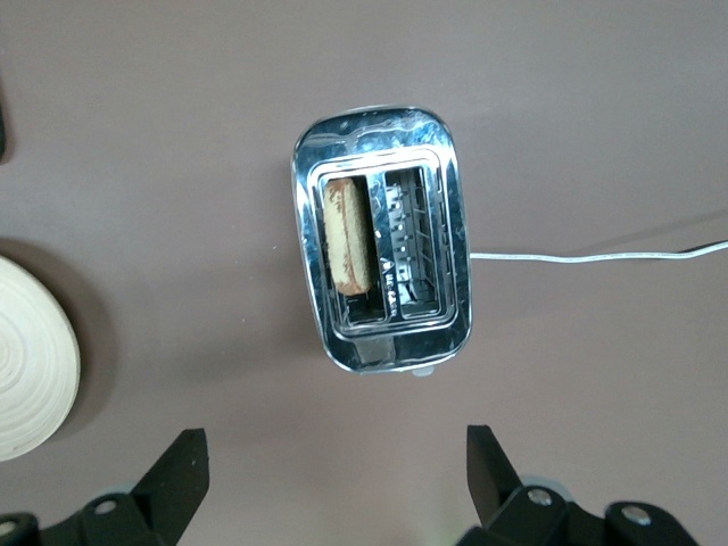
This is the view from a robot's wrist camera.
How far from the camera would you say the spot at pixel (430, 433) is (cm)? A rough figure will do.
Its depth is about 64 centimeters.
From where this photo was taken, how far away is the toaster (cm)? A rough figure will do.
Maybe 41 centimeters.
From this vantage point, how far off is the plate (cm)? A rough figure will do.
Estimated at 59 centimeters.
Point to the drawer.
I'd need a view that shows the drawer, and this one doesn't.
Could you estimate how far the spot at pixel (588, 432) is from the camera (cm)? A rough figure will do.
About 64 centimeters from the camera.
